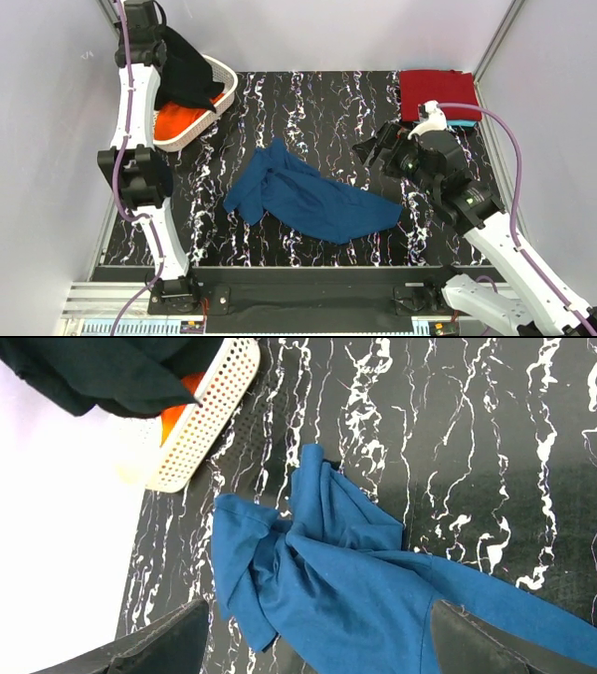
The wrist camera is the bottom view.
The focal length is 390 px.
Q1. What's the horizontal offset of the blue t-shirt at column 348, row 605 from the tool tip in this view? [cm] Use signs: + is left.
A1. -3.0

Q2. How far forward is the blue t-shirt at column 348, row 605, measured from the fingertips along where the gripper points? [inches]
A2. 5.8

